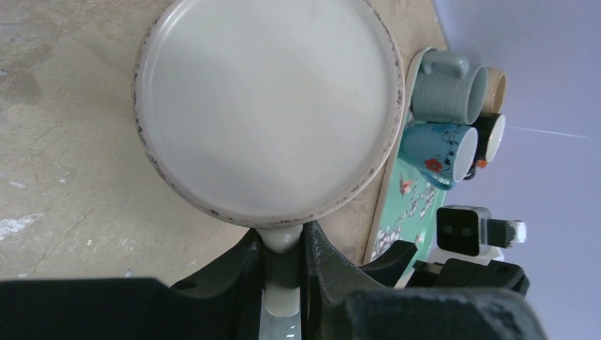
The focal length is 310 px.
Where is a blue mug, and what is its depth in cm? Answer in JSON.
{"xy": [439, 145], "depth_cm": 43.4}
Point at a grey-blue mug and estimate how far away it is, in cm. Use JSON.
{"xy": [451, 81], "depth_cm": 45.0}
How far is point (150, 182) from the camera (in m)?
0.23
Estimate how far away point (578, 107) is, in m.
0.59
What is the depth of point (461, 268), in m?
0.24
